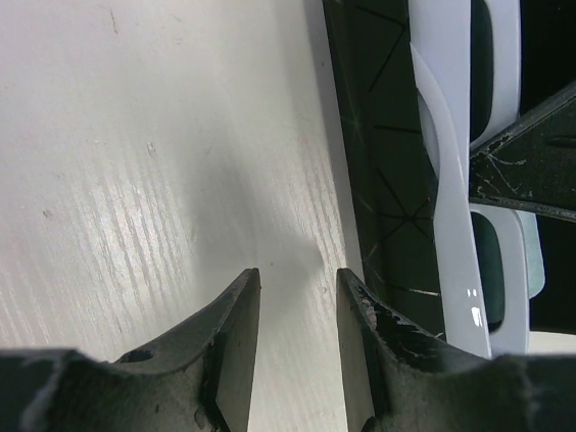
So how far is the spot at 191,115 from the spot at 469,91 (centimeters)?
Answer:
approx. 9.5 cm
Compared with the spot at 163,312, is the spot at 493,66 farther from the camera? Write 1 for yes and 0 for no.
Answer:
0
Report the point-to-point distance between the spot at 429,156 and the spot at 540,195. Measure in centimeters.
Answer:
approx. 3.8 cm
What's the camera's distance to the spot at 540,195 (centimeters)?
Answer:
approx. 12.5 cm
From the camera, how far is the spot at 469,91 (centimeters)?
Answer:
approx. 12.4 cm
